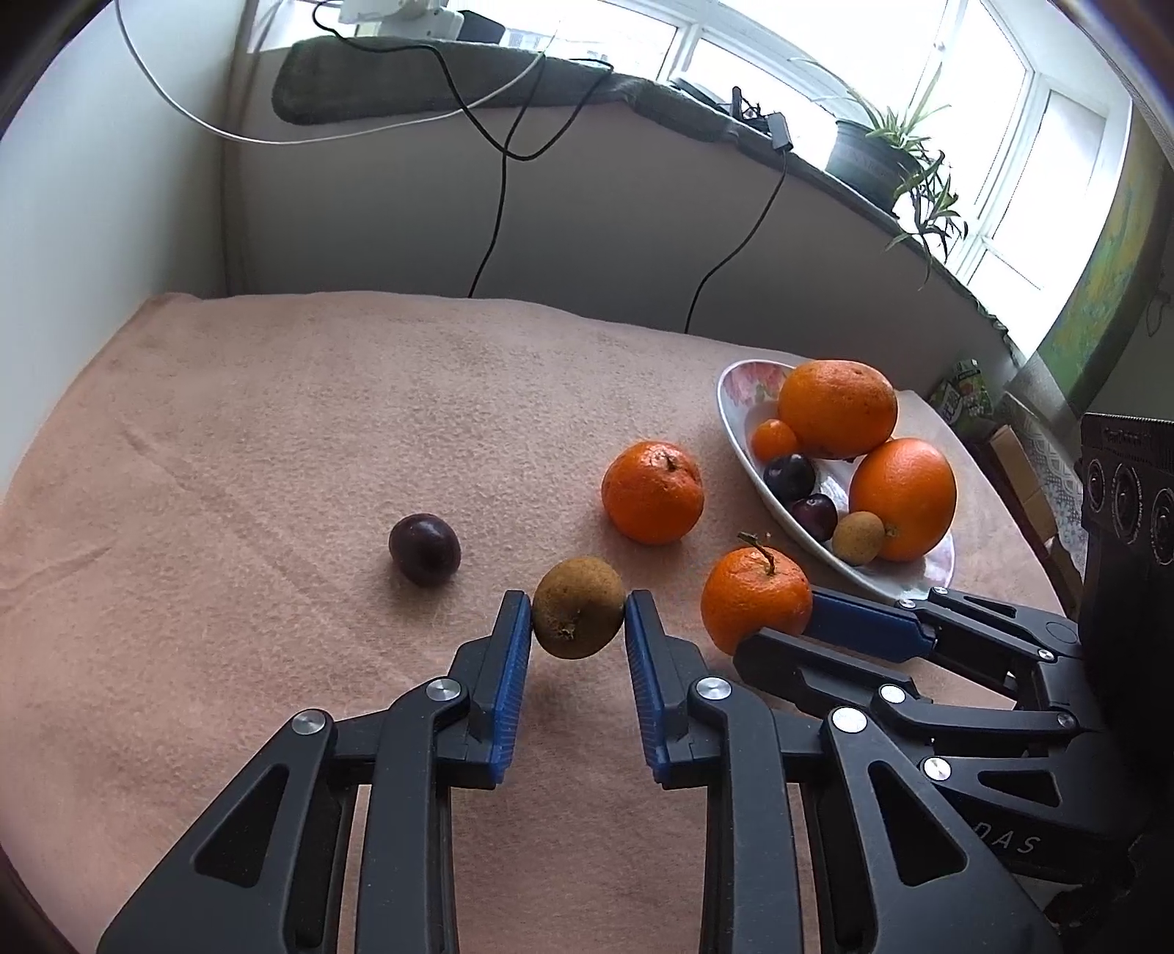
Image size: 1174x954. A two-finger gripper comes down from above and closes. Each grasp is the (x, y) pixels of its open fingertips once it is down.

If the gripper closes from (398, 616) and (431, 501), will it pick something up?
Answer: Yes

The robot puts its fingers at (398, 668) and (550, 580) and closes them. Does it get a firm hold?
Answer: No

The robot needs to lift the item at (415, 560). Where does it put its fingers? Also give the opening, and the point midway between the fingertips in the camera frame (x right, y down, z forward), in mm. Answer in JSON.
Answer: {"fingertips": [[411, 610], [437, 510]], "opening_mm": 40, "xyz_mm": [-51, 23, 143]}

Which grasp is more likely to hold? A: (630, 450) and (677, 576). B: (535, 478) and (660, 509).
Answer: A

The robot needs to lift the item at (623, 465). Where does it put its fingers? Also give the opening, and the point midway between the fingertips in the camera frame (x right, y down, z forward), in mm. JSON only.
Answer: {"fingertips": [[581, 468], [711, 547]], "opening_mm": 62, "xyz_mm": [28, 8, 181]}

